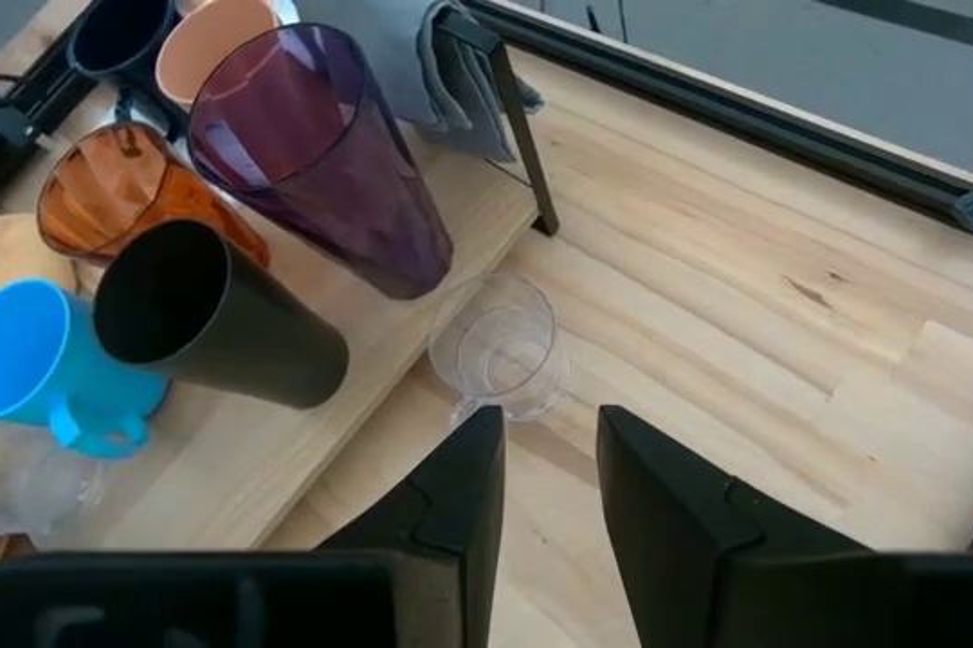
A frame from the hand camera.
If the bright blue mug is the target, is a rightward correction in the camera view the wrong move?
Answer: yes
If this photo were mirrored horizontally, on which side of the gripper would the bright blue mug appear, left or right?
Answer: right
